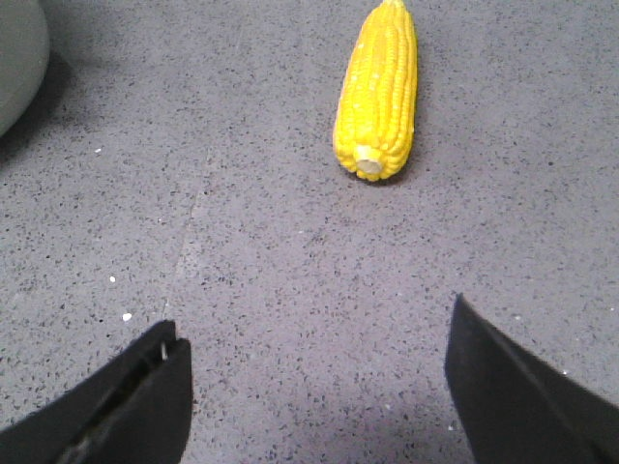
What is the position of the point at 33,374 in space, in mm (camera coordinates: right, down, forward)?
(-147, 83, 258)

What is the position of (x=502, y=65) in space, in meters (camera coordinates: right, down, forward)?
(0.157, -0.125, 0.385)

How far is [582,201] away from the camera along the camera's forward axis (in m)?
0.311

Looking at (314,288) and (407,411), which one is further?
(314,288)

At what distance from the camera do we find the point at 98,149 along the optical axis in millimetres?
346

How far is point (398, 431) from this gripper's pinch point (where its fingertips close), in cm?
14.9

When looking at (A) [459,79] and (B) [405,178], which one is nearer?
(B) [405,178]

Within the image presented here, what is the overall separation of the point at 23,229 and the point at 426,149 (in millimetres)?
275

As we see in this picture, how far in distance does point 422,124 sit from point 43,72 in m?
0.283

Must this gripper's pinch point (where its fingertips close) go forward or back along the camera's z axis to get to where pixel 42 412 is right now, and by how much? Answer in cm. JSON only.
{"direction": "back", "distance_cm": 4.0}

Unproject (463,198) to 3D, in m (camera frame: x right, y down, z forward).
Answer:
(0.104, -0.015, 0.315)

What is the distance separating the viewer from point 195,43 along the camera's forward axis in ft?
1.342

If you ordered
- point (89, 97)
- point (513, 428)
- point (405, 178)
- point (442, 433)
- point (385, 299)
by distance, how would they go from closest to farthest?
point (513, 428)
point (442, 433)
point (385, 299)
point (405, 178)
point (89, 97)

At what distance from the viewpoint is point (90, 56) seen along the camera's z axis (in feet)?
1.320

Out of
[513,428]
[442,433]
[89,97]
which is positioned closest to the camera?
[513,428]

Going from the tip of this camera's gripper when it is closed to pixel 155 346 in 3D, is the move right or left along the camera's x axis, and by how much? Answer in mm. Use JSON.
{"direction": "left", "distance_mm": 34}

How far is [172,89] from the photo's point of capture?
0.379m

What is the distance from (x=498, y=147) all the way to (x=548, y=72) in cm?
9.6

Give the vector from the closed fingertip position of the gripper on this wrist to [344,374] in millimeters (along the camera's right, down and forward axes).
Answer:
(17, 50, 138)

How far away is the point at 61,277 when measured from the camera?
29.0 cm

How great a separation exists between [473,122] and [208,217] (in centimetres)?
20.4

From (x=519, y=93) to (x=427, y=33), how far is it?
9.6cm

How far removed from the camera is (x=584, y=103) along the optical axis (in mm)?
359

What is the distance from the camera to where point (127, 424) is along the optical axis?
83 mm

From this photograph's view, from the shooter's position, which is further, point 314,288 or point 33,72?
point 33,72

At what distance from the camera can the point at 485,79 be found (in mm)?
376

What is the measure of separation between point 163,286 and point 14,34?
7.74 inches
